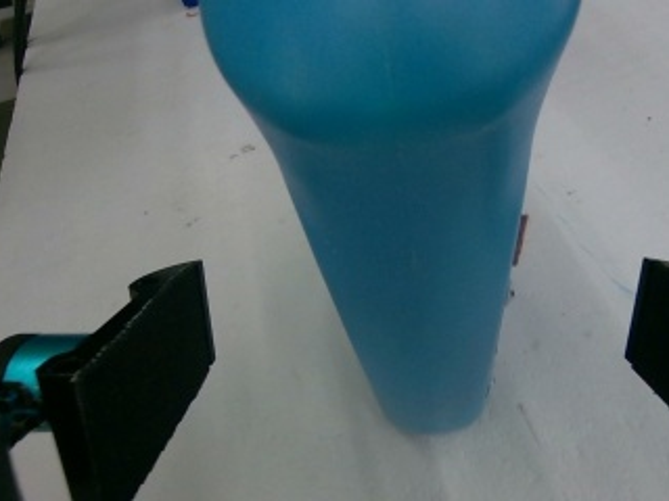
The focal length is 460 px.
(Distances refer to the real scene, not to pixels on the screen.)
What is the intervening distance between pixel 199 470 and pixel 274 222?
12.2cm

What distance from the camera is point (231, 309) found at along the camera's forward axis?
22.2 centimetres

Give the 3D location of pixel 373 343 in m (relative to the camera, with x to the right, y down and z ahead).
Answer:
(0.009, 0.022, 0.108)

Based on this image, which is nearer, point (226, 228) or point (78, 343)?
point (78, 343)

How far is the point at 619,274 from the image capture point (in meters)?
0.192

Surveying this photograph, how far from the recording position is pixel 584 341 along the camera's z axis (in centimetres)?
18.0

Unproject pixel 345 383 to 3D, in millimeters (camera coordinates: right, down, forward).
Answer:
(5, 56, 191)

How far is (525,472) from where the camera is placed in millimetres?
160

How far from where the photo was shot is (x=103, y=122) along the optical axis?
1.080 ft

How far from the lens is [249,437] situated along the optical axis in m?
0.187

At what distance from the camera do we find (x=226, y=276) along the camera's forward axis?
234mm

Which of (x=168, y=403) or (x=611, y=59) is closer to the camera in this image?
(x=168, y=403)

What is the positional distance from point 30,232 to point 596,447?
311mm

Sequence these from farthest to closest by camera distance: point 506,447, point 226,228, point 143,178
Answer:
point 143,178 → point 226,228 → point 506,447

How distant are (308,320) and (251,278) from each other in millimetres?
39

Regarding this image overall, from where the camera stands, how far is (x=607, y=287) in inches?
7.49

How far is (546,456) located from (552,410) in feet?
0.057
